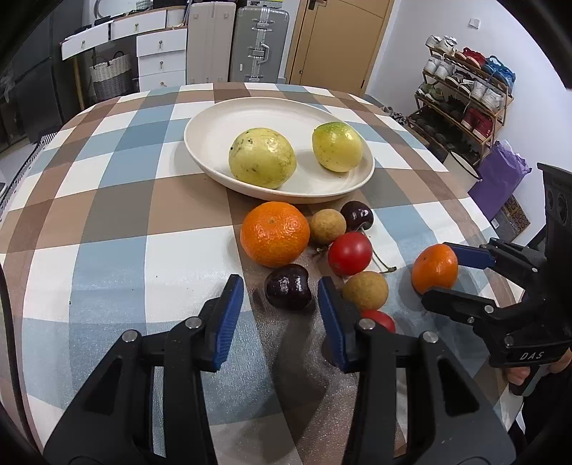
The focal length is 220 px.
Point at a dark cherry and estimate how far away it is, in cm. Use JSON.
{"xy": [288, 286], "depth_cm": 11.3}
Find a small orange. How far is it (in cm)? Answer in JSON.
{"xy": [434, 268], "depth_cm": 12.8}
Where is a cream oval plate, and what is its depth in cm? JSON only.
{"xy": [215, 132], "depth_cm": 22.1}
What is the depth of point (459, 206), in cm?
25.0
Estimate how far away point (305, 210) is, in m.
0.18
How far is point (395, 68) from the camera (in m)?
1.74
